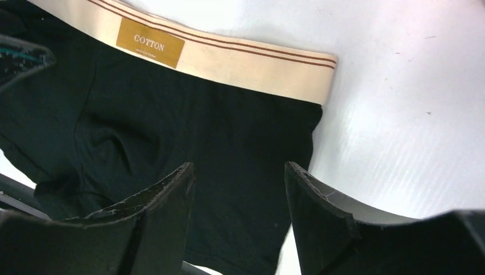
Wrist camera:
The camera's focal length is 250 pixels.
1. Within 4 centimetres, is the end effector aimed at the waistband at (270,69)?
Yes
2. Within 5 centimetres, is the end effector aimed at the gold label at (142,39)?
No
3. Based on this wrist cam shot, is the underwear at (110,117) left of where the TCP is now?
Yes
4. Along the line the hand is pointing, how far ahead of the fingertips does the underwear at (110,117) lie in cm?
7
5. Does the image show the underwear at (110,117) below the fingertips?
No
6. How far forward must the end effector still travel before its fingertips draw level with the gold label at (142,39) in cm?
11
